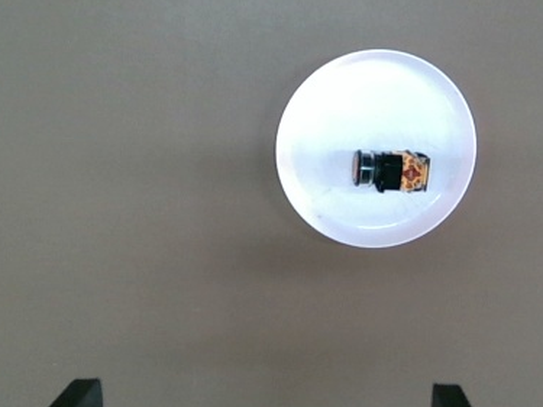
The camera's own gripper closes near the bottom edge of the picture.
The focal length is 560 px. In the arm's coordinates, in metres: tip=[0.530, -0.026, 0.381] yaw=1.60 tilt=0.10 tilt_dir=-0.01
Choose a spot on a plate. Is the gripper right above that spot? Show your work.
Plate: pixel (327, 170)
Going straight down, the gripper lands at: (295, 172)
Error right in the image ≈ 0.031 m
Error up in the image ≈ 0.001 m
Image right, in the arm's axes = (cos(yaw), sin(yaw)) = (cos(1.60), sin(1.60)) = (-0.029, 1.000)
Image up, in the arm's axes = (-sin(yaw), cos(yaw)) = (-1.000, -0.029)
Move = error right × image right + error up × image up = 0.031 × (-0.029, 1.000) + 0.001 × (-1.000, -0.029) = (-0.002, 0.031) m
New position = tip + move = (0.530, -0.026) + (-0.002, 0.031) = (0.528, 0.005) m
Distance to move = √((-0.002)² + 0.031²) = 0.031 m
Lined up (within 0.02 m)? 0.031 ≥ 0.02, so no
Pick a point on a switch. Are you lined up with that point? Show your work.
Switch: pixel (393, 170)
Going straight down, the gripper lands at: (295, 172)
Error right in the image ≈ 0.089 m
Error up in the image ≈ 0.005 m
Image right, in the arm's axes = (cos(yaw), sin(yaw)) = (cos(1.60), sin(1.60)) = (-0.029, 1.000)
Image up, in the arm's axes = (-sin(yaw), cos(yaw)) = (-1.000, -0.029)
Move = error right × image right + error up × image up = 0.089 × (-0.029, 1.000) + 0.005 × (-1.000, -0.029) = (-0.008, 0.089) m
New position = tip + move = (0.530, -0.026) + (-0.008, 0.089) = (0.522, 0.063) m
Distance to move = √((-0.008)² + 0.089²) = 0.089 m
Lined up (within 0.02 m)? 0.089 ≥ 0.02, so no
